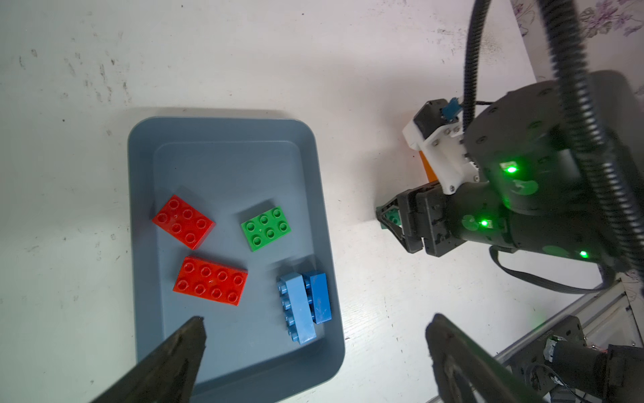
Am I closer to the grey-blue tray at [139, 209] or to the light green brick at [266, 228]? Among the grey-blue tray and the light green brick at [266, 228], the end effector's fingertips are closer to the light green brick.
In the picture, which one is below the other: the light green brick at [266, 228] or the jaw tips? In the picture, the jaw tips are below the light green brick at [266, 228].
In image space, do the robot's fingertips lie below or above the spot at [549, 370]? The robot's fingertips appear above the spot at [549, 370] in the image.
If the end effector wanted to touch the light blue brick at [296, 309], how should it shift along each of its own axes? In the end effector's frame, the offset from the fingertips to the light blue brick at [296, 309] is 23 millimeters left, 118 millimeters down and 101 millimeters forward.
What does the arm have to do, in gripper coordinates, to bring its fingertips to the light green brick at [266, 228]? Using the gripper's own axes, the move from the fingertips to the light green brick at [266, 228] is 58 millimeters left, 54 millimeters down and 149 millimeters forward.
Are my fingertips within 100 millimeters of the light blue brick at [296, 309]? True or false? False.
